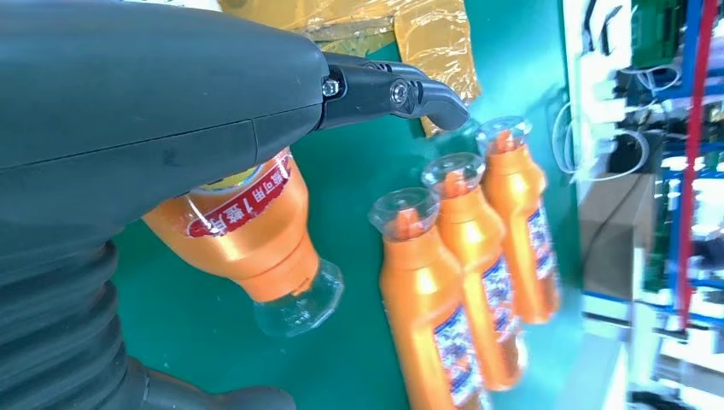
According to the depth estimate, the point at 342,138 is 0.282 meters from the camera.
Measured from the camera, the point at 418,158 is 0.345 meters away.
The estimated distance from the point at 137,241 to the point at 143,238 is 0.003 meters.
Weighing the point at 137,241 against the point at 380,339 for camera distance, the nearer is the point at 137,241.
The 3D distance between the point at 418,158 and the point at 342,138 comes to 0.093 meters.
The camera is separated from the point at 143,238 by 0.191 meters.
